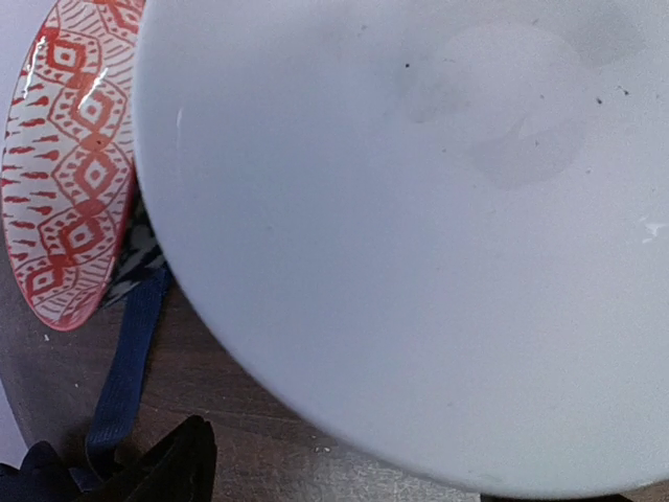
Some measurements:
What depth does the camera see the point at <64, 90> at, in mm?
about 109 millimeters
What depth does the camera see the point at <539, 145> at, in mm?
about 72 millimeters
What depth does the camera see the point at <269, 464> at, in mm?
about 128 millimeters
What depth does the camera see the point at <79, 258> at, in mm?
about 116 millimeters
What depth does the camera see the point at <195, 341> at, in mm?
about 136 millimeters
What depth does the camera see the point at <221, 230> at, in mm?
about 49 millimeters
